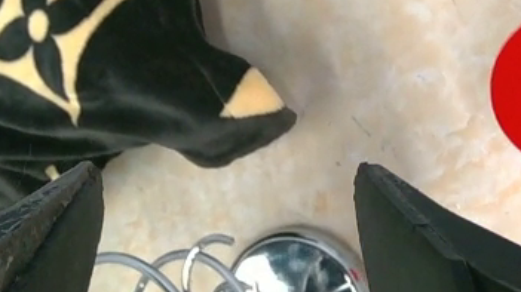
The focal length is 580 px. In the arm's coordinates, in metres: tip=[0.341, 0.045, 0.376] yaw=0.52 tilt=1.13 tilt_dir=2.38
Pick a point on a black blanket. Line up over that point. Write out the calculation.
Black blanket: pixel (20, 39)
Where the gripper would land: (469, 192)
Gap right in the image ≈ -0.294 m
Gap up in the image ≈ 0.114 m
Image right, in the arm's axes = (cos(yaw), sin(yaw)) = (cos(0.52), sin(0.52)) = (0.868, 0.497)
Image up, in the arm's axes = (-sin(yaw), cos(yaw)) = (-0.497, 0.868)
Move = gap right × image right + gap up × image up = -0.294 × (0.868, 0.497) + 0.114 × (-0.497, 0.868) = (-0.312, -0.047) m
New position = tip + move = (0.341, 0.045) + (-0.312, -0.047) = (0.029, -0.002) m
Length of the move = √((-0.312)² + (-0.047)²) = 0.316 m
Lined up before moving (within 0.02 m)? 0.316 ≥ 0.02, so no
